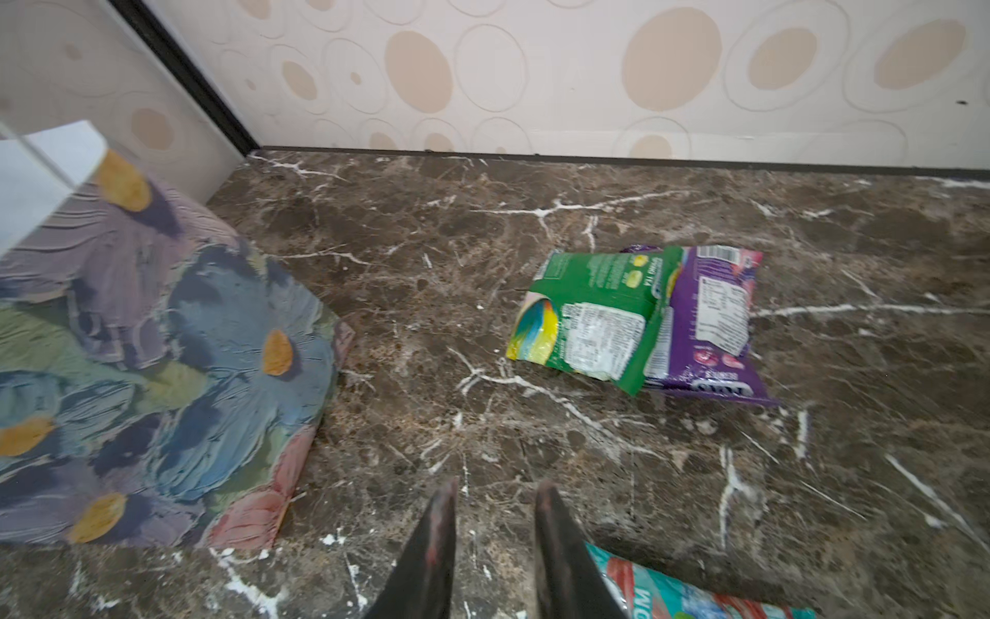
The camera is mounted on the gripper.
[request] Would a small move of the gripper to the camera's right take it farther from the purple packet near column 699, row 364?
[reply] no
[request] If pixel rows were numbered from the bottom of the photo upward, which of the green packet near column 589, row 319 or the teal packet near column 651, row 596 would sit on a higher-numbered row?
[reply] the green packet
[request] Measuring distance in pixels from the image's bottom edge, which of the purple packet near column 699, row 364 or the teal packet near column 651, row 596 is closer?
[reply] the teal packet
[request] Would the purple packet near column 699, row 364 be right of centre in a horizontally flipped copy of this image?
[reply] no
